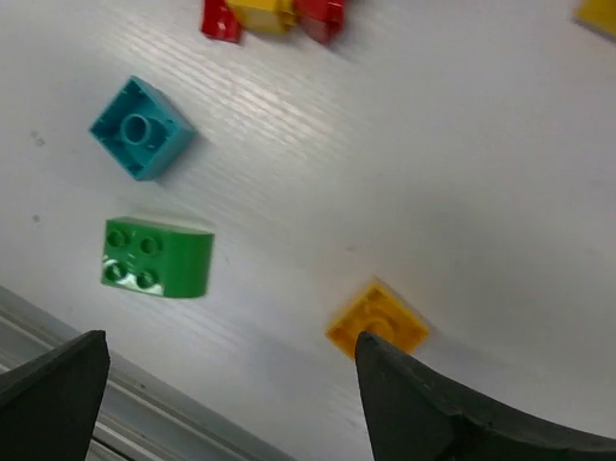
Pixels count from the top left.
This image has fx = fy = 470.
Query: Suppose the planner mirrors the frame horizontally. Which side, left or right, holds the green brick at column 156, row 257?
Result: Right
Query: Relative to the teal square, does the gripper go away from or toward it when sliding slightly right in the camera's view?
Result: Away from
